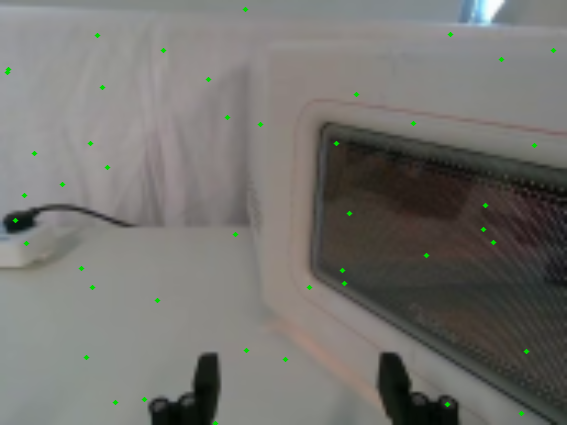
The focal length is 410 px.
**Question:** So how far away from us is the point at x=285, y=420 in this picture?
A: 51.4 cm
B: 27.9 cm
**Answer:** B

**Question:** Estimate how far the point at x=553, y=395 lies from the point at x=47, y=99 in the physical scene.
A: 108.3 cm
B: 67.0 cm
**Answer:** B

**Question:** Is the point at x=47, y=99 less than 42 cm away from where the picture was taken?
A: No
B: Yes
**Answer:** A

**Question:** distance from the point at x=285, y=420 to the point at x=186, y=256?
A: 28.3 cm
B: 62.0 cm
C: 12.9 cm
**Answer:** A

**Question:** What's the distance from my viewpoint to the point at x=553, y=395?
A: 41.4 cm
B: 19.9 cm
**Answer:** B

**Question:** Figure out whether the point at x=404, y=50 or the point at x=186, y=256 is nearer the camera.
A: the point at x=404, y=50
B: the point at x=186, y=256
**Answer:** A

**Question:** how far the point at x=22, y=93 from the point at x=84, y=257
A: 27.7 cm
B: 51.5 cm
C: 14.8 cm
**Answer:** A

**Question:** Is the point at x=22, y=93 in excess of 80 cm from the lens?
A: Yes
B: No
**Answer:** B

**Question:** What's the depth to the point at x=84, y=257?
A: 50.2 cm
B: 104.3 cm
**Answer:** A

